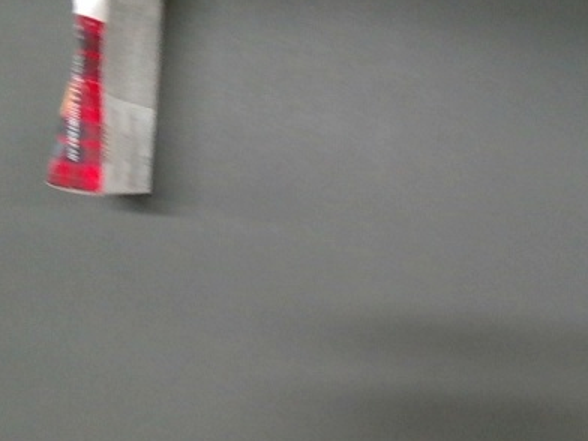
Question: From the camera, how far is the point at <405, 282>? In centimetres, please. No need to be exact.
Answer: 51

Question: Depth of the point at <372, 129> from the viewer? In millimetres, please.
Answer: 512

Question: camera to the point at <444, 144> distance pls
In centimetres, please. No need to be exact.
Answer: 50

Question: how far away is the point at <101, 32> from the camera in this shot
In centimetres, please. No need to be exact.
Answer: 44

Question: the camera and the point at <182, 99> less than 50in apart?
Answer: yes

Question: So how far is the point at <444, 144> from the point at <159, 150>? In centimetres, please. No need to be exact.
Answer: 25

